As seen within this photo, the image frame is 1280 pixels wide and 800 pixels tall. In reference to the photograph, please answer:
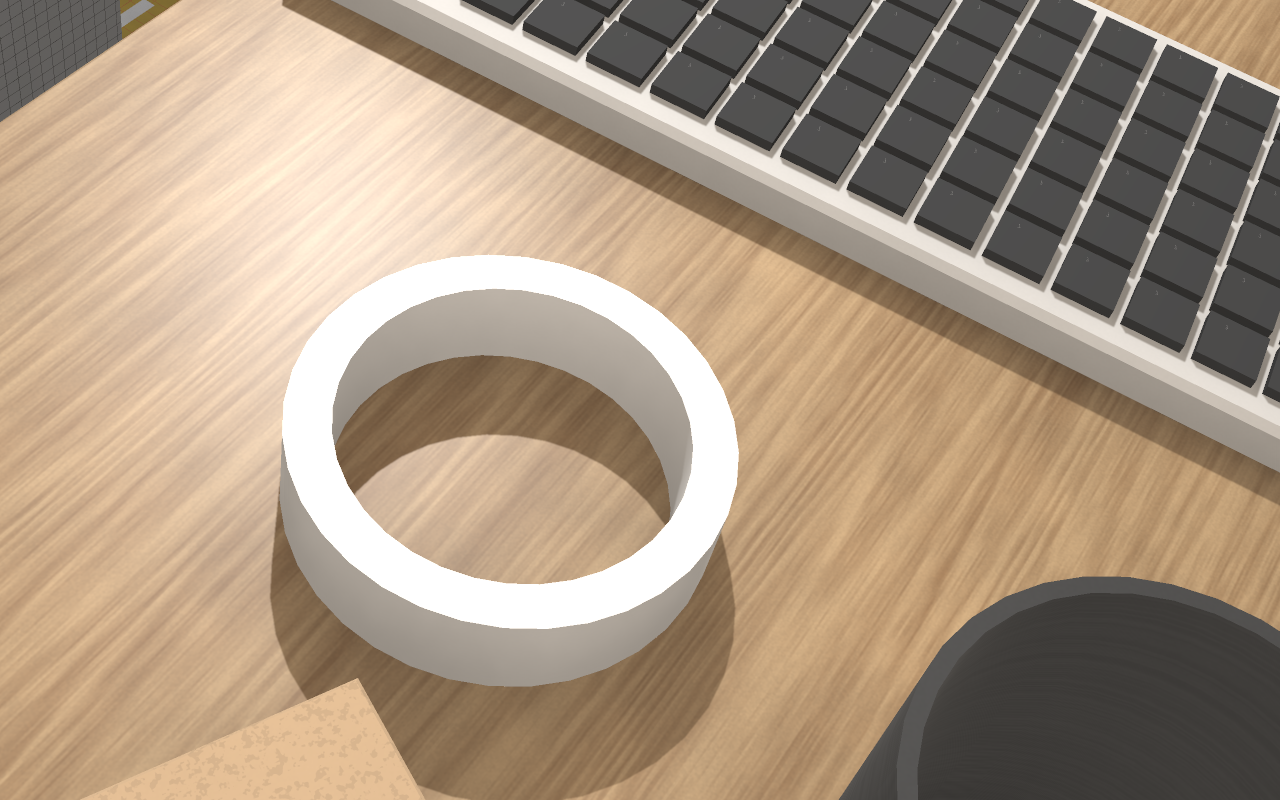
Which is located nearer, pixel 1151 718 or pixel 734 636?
pixel 1151 718

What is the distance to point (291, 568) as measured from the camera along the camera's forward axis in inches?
13.92

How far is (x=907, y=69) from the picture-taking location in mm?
464

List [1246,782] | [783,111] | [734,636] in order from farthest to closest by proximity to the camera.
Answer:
[783,111], [734,636], [1246,782]

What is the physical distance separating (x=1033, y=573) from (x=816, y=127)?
0.130m

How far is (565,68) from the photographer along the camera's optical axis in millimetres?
441

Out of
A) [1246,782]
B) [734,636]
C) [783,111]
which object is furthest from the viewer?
[783,111]

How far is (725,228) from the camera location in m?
0.436

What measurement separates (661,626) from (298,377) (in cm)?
9.2

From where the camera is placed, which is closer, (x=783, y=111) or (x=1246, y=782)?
(x=1246, y=782)

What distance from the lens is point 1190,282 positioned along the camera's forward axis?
432 mm

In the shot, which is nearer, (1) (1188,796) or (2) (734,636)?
(1) (1188,796)

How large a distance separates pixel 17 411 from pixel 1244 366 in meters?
0.287

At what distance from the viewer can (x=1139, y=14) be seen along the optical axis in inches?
20.68

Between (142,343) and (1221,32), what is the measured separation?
0.342 metres

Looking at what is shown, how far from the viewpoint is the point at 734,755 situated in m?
0.347

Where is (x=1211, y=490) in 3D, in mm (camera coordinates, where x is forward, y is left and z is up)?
(414, -139, -22)

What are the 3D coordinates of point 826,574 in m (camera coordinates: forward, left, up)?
(0.378, -0.041, -0.039)

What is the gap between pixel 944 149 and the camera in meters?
0.449

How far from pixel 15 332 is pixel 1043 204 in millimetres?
253

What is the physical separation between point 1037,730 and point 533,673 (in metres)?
0.101

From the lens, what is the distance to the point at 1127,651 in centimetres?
27.7

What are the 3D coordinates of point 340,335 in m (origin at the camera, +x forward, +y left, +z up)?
(0.362, 0.064, 0.014)
